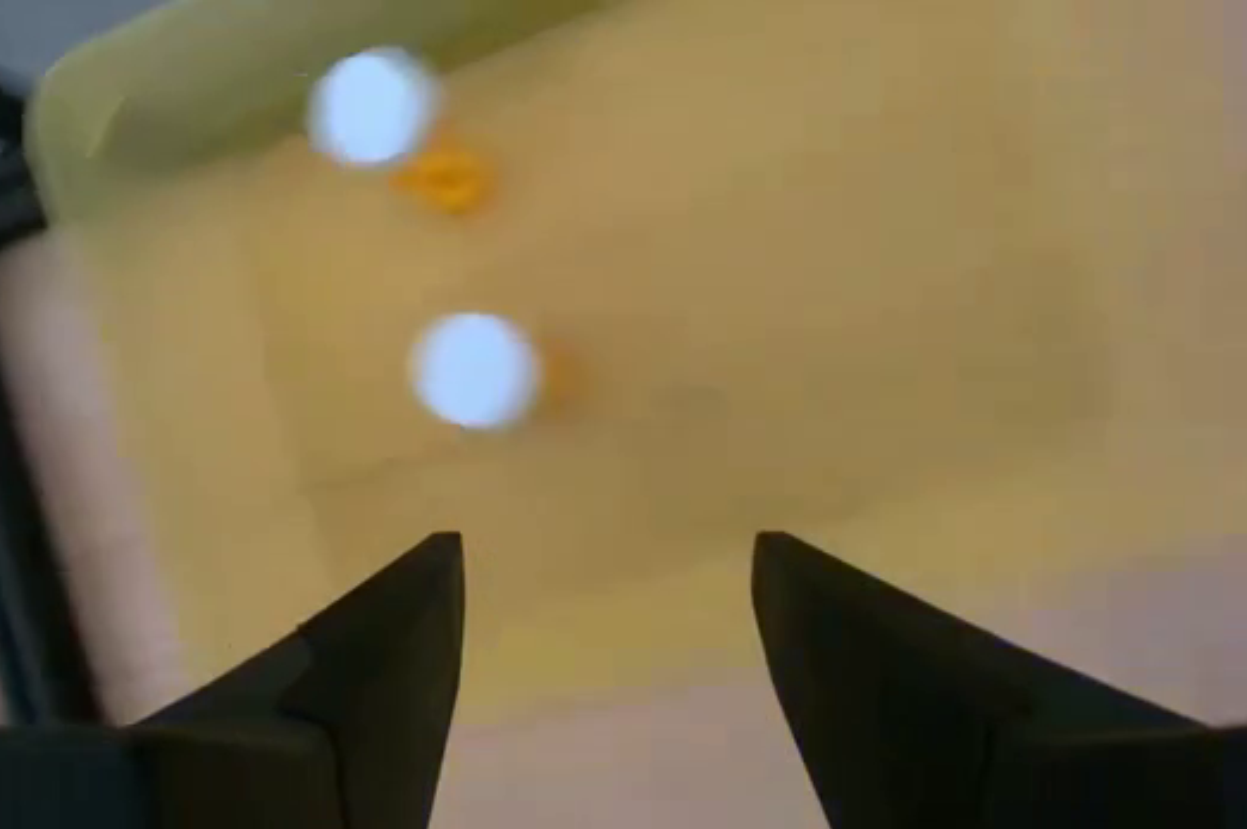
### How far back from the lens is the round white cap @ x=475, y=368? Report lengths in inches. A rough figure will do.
7 inches

